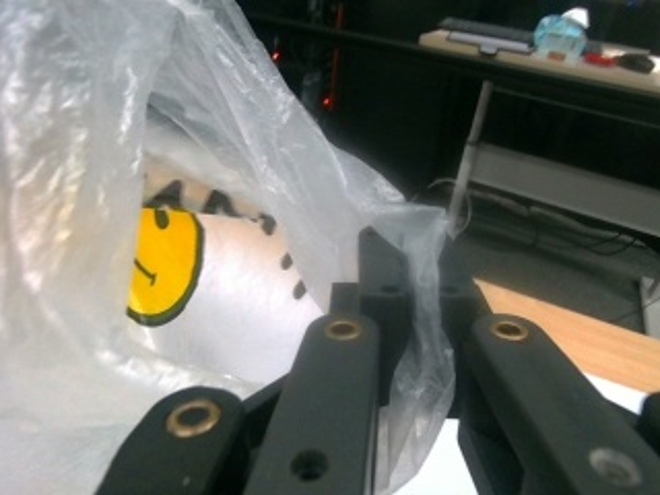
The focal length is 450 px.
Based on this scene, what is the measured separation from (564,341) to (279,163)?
31.8cm

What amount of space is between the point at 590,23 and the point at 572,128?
31.1 centimetres

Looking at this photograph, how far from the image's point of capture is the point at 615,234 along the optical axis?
1.678 m

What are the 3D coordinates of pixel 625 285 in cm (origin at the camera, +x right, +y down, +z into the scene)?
(103.6, 13.4, 148.6)

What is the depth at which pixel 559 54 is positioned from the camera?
39.17 inches

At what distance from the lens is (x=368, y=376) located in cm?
6.2

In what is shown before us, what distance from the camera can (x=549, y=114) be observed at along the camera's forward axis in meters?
1.383

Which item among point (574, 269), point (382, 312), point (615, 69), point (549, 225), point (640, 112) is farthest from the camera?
point (549, 225)

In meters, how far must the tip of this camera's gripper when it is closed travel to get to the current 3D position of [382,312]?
0.030

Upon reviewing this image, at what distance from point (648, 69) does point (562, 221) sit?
0.887 m

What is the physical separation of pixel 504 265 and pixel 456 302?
1574mm

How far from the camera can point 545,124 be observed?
1402 millimetres

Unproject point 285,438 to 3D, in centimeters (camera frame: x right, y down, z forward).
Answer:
(-0.5, 2.2, 5.2)

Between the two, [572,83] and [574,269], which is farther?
[574,269]

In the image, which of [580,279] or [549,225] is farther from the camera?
[549,225]

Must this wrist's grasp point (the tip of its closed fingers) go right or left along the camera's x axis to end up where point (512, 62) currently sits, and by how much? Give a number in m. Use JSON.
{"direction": "right", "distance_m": 0.373}

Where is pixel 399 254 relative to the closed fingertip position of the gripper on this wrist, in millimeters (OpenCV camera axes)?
(-2, -5, -12)

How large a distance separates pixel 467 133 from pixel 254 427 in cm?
157.0

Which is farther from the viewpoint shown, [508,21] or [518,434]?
[508,21]

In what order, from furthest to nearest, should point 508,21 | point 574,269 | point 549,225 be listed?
point 549,225 → point 574,269 → point 508,21

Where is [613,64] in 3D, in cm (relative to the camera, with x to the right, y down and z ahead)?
(65.0, -41.9, 97.3)

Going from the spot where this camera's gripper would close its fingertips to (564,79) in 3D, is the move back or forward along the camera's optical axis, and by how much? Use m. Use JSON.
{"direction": "forward", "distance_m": 0.758}

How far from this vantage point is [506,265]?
1.539m

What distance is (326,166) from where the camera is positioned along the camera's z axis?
0.427ft

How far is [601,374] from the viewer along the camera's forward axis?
12.73 inches

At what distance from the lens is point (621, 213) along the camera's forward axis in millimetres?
1384

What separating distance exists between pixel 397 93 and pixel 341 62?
1.082 ft
